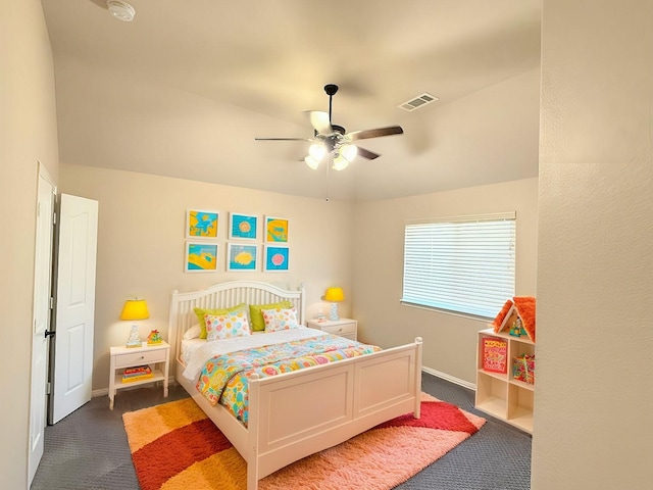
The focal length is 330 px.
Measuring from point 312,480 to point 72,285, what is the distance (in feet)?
9.19

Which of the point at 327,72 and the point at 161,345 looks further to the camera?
the point at 161,345

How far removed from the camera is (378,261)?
5426 millimetres

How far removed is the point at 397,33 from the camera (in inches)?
88.7

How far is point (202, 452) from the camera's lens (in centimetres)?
265

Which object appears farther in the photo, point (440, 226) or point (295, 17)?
point (440, 226)

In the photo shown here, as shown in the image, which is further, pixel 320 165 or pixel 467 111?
pixel 320 165

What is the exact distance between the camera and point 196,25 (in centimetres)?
224

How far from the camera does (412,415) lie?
3.33 m

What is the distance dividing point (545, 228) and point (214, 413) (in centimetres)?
286

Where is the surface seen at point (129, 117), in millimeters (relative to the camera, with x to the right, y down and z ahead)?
(-1972, -1269, 3346)

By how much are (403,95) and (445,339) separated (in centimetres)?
302

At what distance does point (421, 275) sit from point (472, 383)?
4.93ft

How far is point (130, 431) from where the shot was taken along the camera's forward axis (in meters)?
2.95

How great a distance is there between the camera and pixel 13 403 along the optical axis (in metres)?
1.73

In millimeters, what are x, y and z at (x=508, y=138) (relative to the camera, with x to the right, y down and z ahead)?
(1799, -1053, 3309)

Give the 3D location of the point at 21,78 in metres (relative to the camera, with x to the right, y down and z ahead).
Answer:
(-1.58, -0.87, 1.74)

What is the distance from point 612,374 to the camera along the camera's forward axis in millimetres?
874

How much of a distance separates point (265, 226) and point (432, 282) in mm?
2484

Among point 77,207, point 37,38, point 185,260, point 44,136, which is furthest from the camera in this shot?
point 185,260

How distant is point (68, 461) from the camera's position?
253 cm

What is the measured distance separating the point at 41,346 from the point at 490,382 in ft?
12.9

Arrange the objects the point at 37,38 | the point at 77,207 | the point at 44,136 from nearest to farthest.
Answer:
the point at 37,38, the point at 44,136, the point at 77,207
